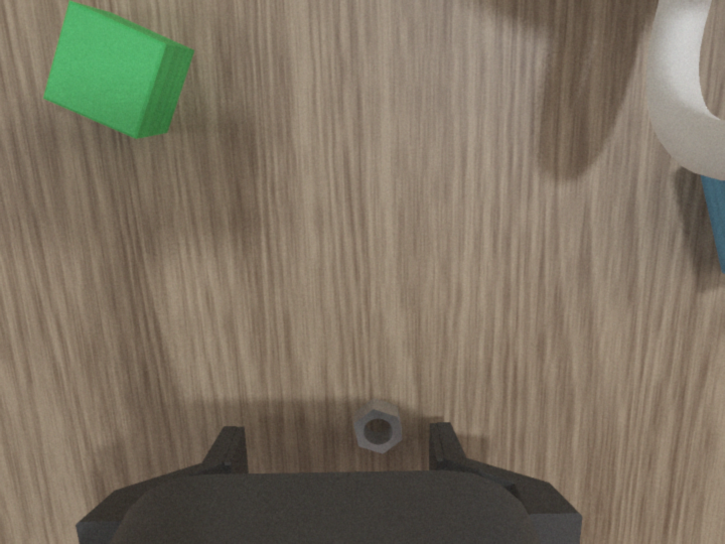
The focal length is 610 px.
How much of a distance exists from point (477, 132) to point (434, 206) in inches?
0.86

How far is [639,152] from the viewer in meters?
0.15

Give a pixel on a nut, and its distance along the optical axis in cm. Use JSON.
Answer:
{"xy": [375, 437], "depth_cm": 17.8}

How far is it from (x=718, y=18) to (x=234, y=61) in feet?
0.39

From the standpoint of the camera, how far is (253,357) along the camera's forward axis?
0.17 m

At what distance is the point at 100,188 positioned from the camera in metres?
0.16

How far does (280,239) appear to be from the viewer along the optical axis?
16.5 centimetres

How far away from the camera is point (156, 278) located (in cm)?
17.0

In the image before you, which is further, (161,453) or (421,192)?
(161,453)

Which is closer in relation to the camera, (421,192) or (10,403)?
(421,192)

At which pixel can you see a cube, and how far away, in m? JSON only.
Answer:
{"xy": [117, 72], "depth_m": 0.133}

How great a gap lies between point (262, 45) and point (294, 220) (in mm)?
45

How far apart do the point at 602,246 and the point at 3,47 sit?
0.16 m

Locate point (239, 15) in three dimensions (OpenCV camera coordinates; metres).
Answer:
(-0.030, -0.063, 0.149)

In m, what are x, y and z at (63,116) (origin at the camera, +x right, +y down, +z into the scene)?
(-0.078, -0.040, 0.158)

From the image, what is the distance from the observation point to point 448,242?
164 mm

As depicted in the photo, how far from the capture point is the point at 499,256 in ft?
0.54

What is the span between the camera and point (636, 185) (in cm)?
15.8
